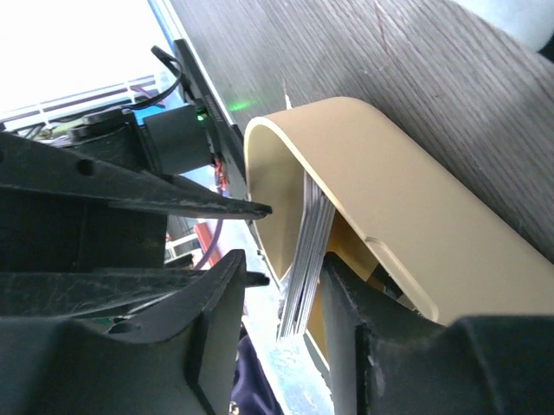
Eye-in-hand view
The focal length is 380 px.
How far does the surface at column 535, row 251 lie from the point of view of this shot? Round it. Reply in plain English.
The camera is separated from the surface at column 535, row 251 by 9 cm.

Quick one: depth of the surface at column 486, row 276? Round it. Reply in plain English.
The surface at column 486, row 276 appears at a camera distance of 9 cm.

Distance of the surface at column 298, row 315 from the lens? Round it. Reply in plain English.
In this image, the depth of the surface at column 298, row 315 is roughly 15 cm.

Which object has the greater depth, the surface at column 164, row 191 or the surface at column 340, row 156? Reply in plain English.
Given the surface at column 164, row 191 and the surface at column 340, row 156, the farther one from the lens is the surface at column 164, row 191.

